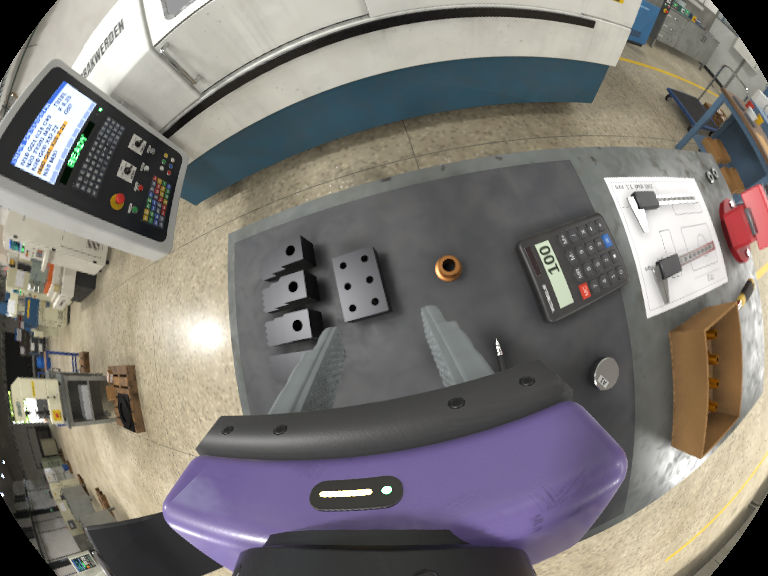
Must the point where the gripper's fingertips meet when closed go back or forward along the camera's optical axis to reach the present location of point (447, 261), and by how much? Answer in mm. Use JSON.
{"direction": "forward", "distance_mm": 105}

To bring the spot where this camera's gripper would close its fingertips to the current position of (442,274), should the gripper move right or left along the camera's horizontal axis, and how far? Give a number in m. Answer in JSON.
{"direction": "right", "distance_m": 0.064}

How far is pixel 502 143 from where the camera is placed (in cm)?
126.4

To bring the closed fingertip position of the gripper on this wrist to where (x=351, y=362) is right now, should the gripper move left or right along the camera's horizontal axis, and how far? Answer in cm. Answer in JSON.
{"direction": "left", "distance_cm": 3.7}

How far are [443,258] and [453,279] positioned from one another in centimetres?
2.7

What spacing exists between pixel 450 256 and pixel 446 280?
28mm

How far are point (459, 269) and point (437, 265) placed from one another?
0.083 feet

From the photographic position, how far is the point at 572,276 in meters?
0.244

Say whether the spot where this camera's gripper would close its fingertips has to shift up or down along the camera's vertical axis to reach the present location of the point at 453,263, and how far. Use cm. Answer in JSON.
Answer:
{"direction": "up", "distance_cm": 5.9}

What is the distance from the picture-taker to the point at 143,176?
2.388 ft

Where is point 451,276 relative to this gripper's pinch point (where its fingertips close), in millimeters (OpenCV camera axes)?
(74, -44, 94)

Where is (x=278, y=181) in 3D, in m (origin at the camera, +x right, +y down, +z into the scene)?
(-0.697, -0.704, 1.542)

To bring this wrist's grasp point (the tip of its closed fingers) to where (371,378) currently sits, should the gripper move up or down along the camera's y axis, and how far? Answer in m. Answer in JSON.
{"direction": "down", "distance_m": 0.073}

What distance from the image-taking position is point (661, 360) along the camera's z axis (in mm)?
207

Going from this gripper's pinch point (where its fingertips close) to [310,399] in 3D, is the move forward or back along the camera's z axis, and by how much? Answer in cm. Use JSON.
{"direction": "back", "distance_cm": 8.0}

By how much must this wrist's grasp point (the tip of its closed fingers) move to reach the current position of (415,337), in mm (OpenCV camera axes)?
(36, 24, 105)

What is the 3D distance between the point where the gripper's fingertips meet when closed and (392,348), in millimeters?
115

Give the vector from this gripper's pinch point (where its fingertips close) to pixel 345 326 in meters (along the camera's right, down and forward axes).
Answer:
(-0.045, 0.014, 0.124)

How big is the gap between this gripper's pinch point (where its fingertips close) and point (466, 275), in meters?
0.148

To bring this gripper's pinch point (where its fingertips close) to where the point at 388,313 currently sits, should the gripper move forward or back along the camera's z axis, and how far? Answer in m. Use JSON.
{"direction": "forward", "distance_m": 0.116}
